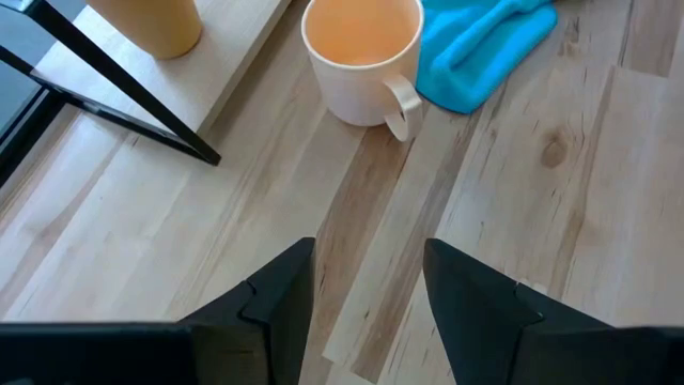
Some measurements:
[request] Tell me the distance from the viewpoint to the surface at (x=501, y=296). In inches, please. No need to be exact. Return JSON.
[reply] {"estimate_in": 3}
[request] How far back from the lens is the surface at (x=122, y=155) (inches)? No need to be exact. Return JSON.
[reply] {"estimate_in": 13}
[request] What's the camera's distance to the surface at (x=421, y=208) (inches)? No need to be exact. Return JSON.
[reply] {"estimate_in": 11}
